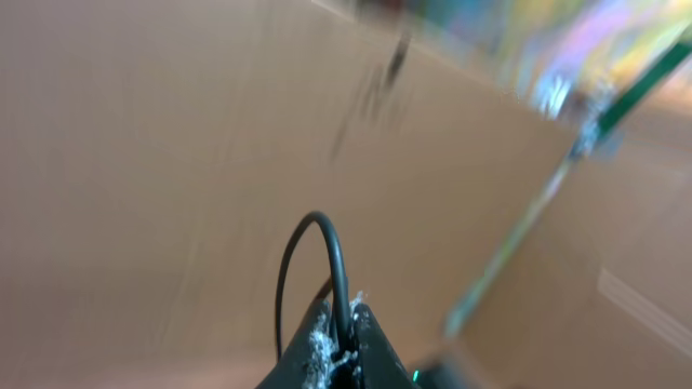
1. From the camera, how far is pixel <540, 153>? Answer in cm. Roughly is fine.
85 centimetres
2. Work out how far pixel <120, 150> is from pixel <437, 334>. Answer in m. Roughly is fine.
1.04 metres
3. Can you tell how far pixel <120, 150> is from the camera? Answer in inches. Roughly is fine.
19 inches
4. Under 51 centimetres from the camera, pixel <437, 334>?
No
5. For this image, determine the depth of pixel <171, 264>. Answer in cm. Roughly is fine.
60 centimetres
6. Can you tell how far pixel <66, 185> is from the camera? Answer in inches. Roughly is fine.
19 inches
